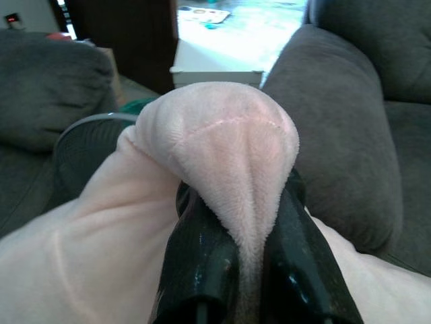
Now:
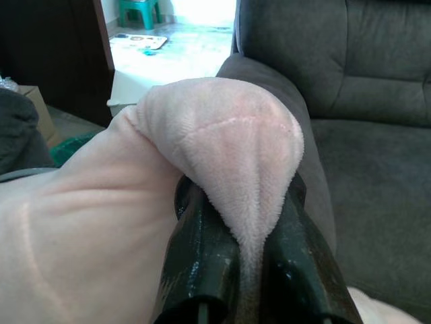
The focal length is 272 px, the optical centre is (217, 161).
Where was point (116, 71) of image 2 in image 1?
[180, 40]
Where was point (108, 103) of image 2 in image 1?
[171, 70]
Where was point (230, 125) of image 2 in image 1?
moved
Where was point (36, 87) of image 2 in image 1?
[110, 49]
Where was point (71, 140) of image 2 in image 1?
[135, 103]
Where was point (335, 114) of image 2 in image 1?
[413, 97]
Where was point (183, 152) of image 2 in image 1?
moved
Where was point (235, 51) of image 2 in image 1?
[306, 22]
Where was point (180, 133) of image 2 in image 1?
moved
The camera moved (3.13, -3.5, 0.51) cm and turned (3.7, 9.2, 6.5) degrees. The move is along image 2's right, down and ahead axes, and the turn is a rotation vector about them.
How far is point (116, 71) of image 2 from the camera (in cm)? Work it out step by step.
Match in image 1: (180, 40)
Lens distortion: small
Without the rotation = (180, 40) rotated by (-3.7, -9.2, -6.5) degrees = (123, 64)
Parallax in x = 123 − 116 = 7 px, too small to triangulate
Estimated depth ≈ 112.3 cm
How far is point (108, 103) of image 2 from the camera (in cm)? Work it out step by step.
Match in image 1: (171, 70)
Lens distortion: small
Without the rotation = (171, 70) rotated by (-3.7, -9.2, -6.5) degrees = (116, 94)
Parallax in y = 94 − 103 = -9 px, too small to triangulate
Estimated depth ≈ 92.5 cm
